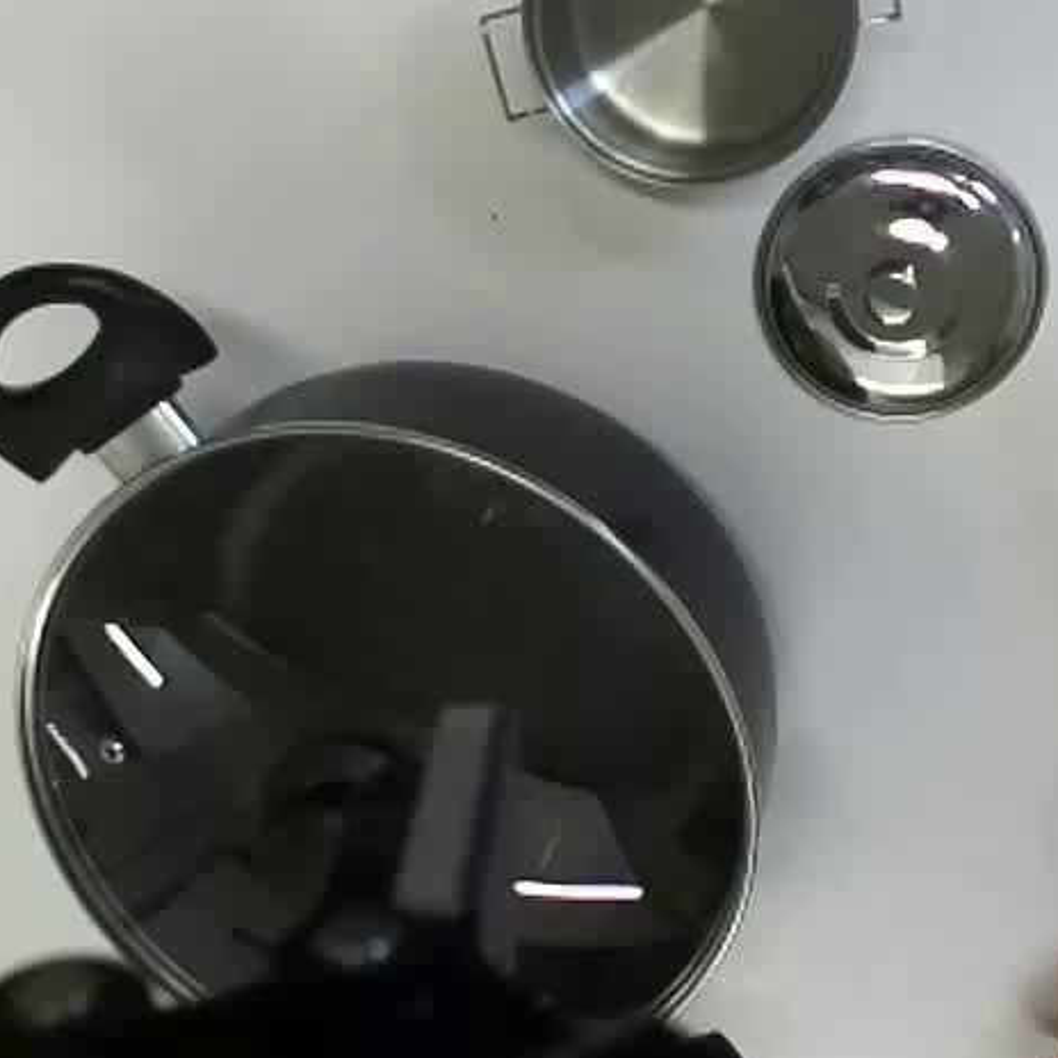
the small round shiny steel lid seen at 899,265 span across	9.4cm
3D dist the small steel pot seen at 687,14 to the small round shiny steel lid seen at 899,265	10.4cm
